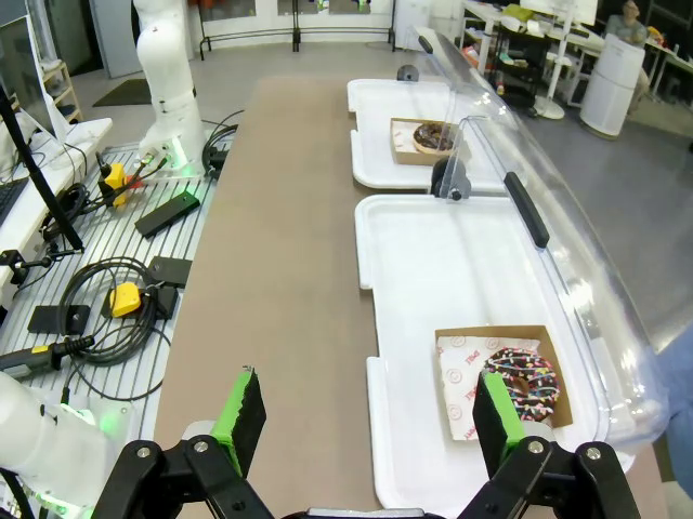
[request] Give the 3D distance separating the sprinkled donut near (522, 383) and the spot at pixel (540, 304).
[reply] The distance is about 147 mm.
[request] What distance separates the spot at pixel (626, 420) from the spot at pixel (439, 93)?
[reply] Somewhere around 883 mm.
[request] Compare the sprinkled donut near (522, 383) with the spot at pixel (540, 304): which one is closer to the camera?
[reply] Pretty sure it's the sprinkled donut near (522, 383).
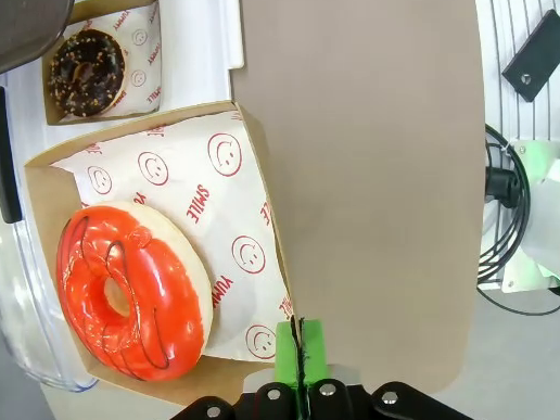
[request] Give the 3D distance separating the red donut near (131, 291) and the spot at pixel (302, 213).
[reply] The distance is about 271 mm.
[request] What distance separates the spot at pixel (438, 63) from the spot at pixel (249, 340)?
[reply] Somewhere around 328 mm.
[request] Compare the red donut near (131, 291) with the spot at pixel (249, 340): which one is closer to the camera?
[reply] Pretty sure it's the red donut near (131, 291).
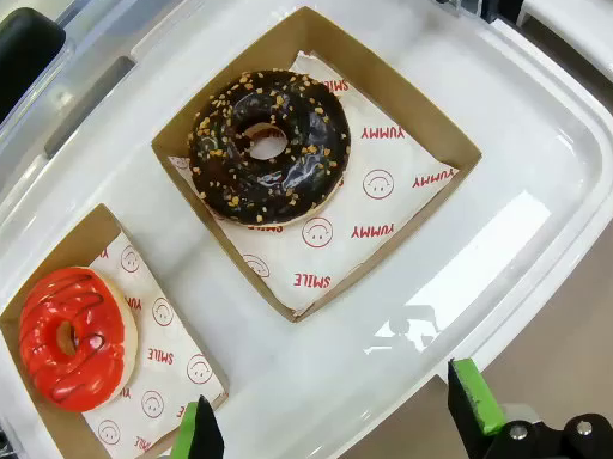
[request] Give the 3D distance separating the red donut near (74, 338) and the nutty chocolate donut near (268, 146).
[reply] The distance is about 175 mm.
[request] What distance separates the spot at pixel (493, 105) from the spot at pixel (420, 426)?
[reply] Somewhere around 192 mm.
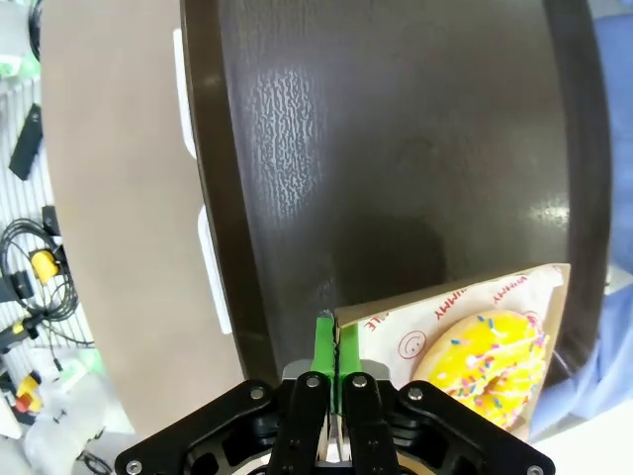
[request] Give the 3D distance separating the brown cardboard carton near (447, 310) and the spot at pixel (416, 370).
[reply] The distance is about 32 mm.
[request] What distance separates the spot at pixel (63, 207) from the spot at pixel (54, 223)?
[reply] Somewhere around 196 mm.
